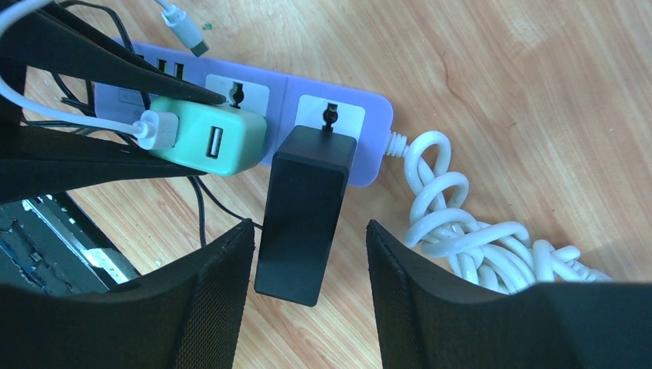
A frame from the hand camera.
Query: What's the spacing between the jaw tips and the purple power strip?
Result: ~4.6 in.
Query: Does the ray from the fingers go within 0.6 in of the black adapter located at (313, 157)?
Result: Nope.
Query: What's the distance to the black adapter from the camera position?
Result: ~5.0 in.
